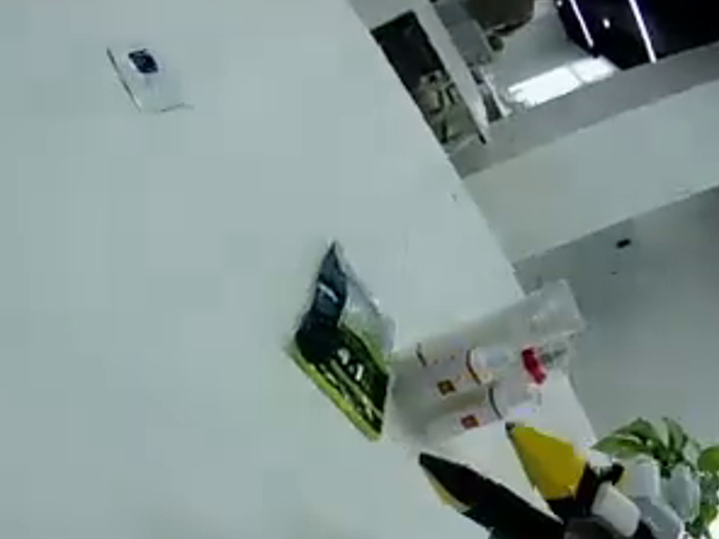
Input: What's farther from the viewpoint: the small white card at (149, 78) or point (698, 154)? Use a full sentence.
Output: Out of the small white card at (149, 78) and point (698, 154), the one further from the camera is point (698, 154).
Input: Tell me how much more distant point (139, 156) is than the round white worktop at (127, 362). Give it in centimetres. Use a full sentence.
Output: With the round white worktop at (127, 362) set to zero depth, point (139, 156) sits at 6.7 cm.
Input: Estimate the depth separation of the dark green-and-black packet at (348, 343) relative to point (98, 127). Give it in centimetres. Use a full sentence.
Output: The dark green-and-black packet at (348, 343) is more remote from the camera than point (98, 127) by 14.9 cm.
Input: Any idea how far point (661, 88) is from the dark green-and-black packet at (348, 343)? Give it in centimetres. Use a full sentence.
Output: Measured point to point, point (661, 88) and the dark green-and-black packet at (348, 343) are 279.9 cm apart.
